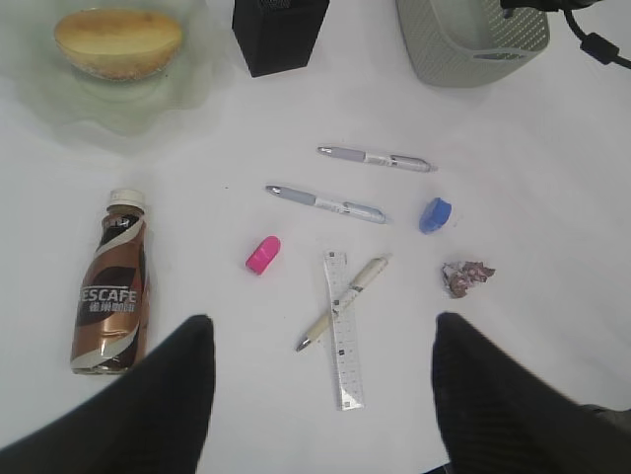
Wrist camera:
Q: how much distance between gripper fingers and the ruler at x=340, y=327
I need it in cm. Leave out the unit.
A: 38.5
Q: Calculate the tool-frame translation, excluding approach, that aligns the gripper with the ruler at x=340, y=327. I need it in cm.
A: 2.0 to the right; 20.8 down
